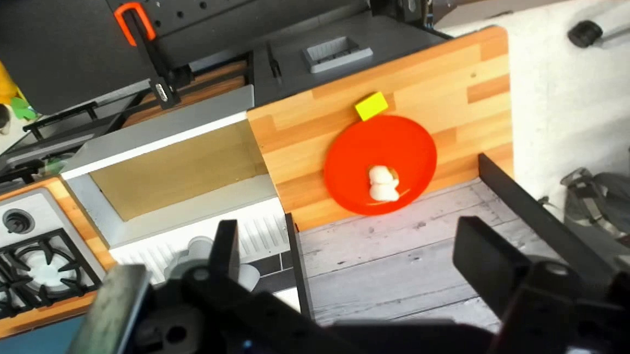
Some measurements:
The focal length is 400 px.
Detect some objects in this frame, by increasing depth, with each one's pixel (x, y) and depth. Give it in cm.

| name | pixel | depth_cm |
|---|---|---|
| orange black clamp | [133, 20] | 40.7 |
| yellow block | [376, 103] | 58.1 |
| red plate | [401, 144] | 62.1 |
| white mushroom toy | [384, 183] | 62.8 |

